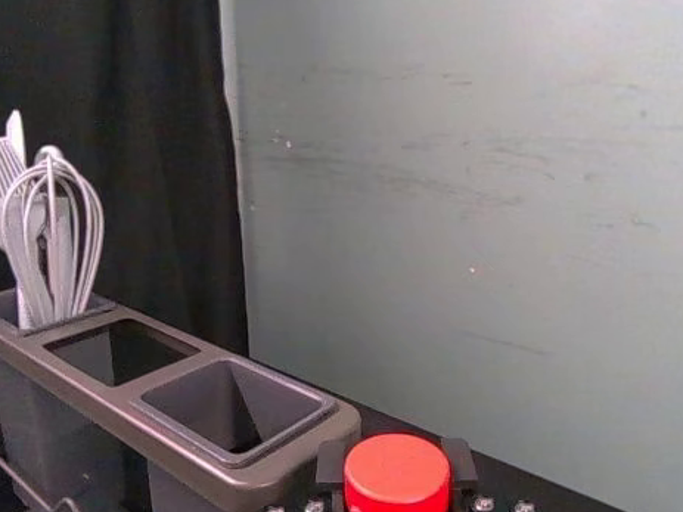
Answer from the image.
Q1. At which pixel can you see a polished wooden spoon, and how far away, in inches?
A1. The camera can't see the polished wooden spoon from here.

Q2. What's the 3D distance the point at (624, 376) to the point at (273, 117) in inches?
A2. 23.7 inches

